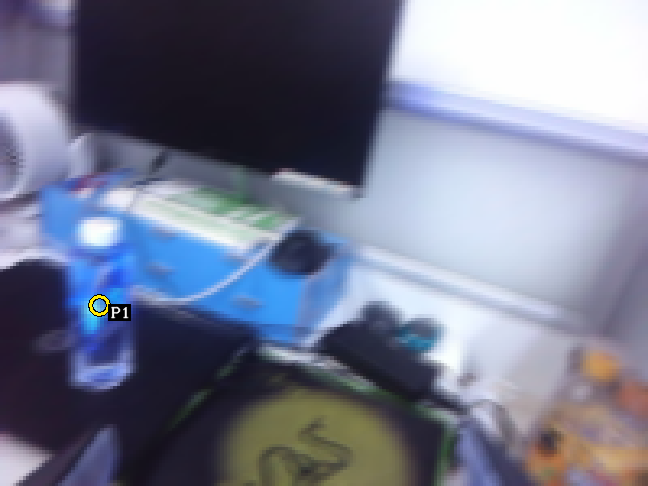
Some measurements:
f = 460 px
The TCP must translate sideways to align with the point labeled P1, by 225 mm to the left.
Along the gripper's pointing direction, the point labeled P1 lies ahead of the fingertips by 292 mm.
